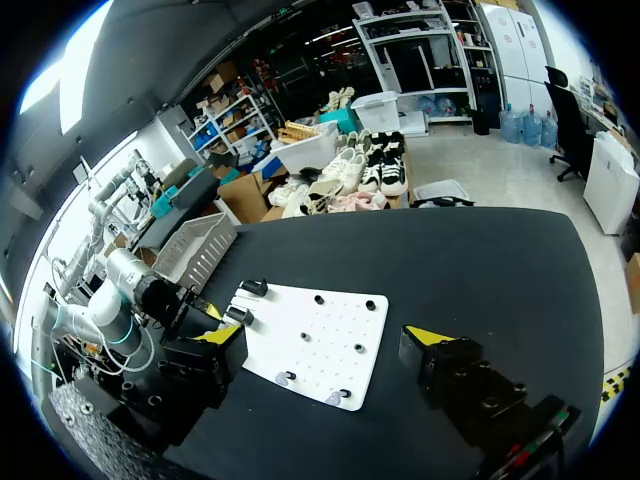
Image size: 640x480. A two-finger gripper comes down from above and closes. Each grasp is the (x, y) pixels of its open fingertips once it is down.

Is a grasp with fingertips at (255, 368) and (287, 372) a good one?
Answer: No

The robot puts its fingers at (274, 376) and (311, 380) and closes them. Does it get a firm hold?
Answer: Yes

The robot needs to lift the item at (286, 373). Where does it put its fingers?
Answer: [[285, 391], [298, 368]]

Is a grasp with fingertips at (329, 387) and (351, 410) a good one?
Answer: Yes

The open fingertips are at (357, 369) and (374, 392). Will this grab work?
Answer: No

